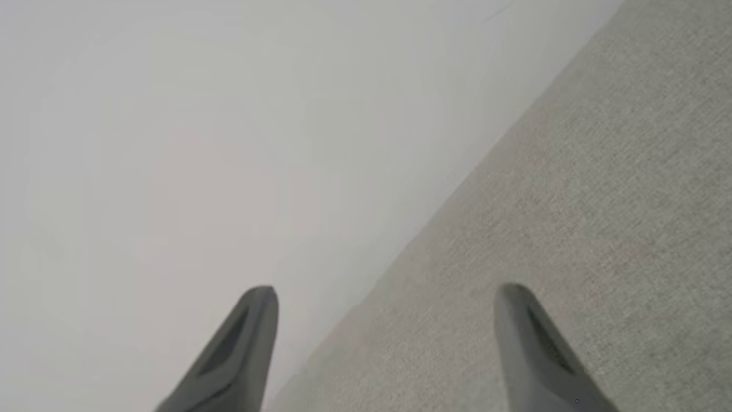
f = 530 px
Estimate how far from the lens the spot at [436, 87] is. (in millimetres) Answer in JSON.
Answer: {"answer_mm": 551}
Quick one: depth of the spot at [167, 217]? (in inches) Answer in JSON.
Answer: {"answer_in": 24.8}
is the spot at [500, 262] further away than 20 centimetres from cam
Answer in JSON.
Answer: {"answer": true}
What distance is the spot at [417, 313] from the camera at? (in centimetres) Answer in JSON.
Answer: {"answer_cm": 36.9}
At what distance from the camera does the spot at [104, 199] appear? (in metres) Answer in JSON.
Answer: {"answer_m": 0.614}
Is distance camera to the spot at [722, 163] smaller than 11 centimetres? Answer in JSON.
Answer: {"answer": false}
